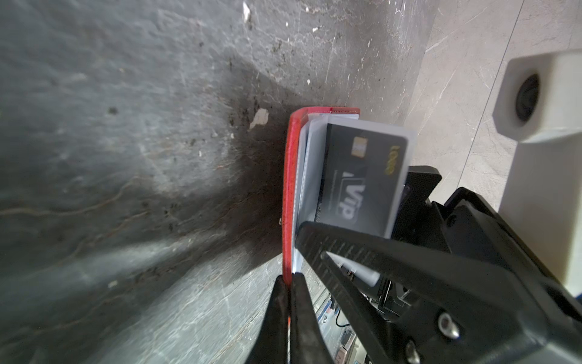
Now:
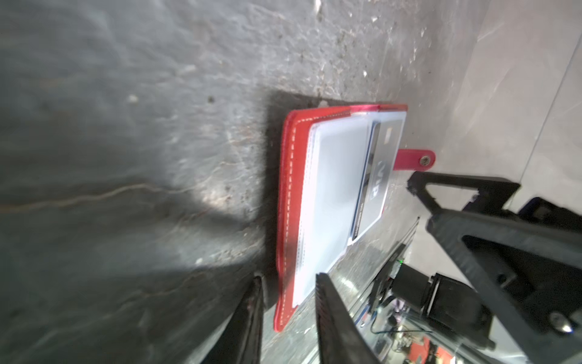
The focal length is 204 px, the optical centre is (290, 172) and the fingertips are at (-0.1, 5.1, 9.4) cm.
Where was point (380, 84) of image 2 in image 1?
[327, 91]
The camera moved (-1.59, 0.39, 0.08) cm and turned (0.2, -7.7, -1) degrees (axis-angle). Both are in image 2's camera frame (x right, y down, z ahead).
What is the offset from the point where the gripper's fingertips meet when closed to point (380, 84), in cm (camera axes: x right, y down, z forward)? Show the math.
In image 1: (327, 91)
Lens distortion: small
Corrected for the turn = (327, 91) rotated by (-0.2, 7.7, 1) degrees = (358, 90)
Parallax in x = 358 - 380 = -22 px
Pixels from centre = 358 - 290 = 68 px
Depth = (focal length * move right - pixels from centre * move ahead) / parallax = (204 * (-1.59) - 68 * 0.08) / (-22) = (-324.36 - 5.44) / (-22) = -329.8 / (-22) = 15.0 cm
Right of the camera: about 6.6 cm
Down from the camera: about -6.1 cm
From the fingertips = (right, down, depth) - fingertips = (6.6, -6.1, 15.0) - (-0.1, 5.1, 9.4) = (6.7, -11.2, 5.6) cm
Between the fingers? no
